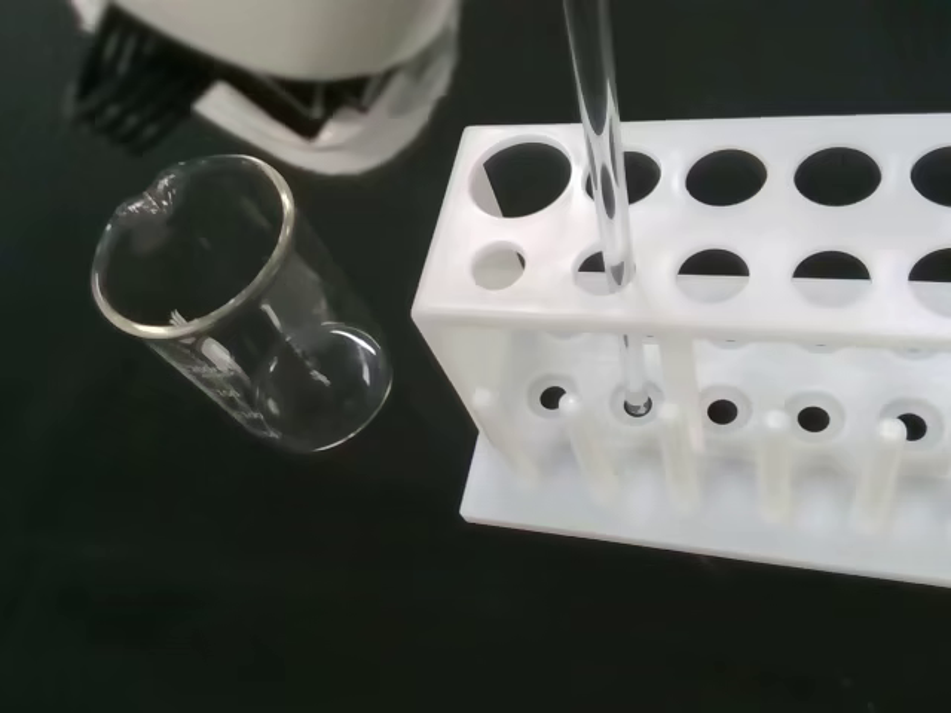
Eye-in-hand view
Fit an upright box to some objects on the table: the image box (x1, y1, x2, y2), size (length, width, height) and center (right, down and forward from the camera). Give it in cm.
- clear glass beaker: [92, 156, 392, 452], [6.7, 6.5, 9.6], [-7.7, -1.2, 32.1] cm

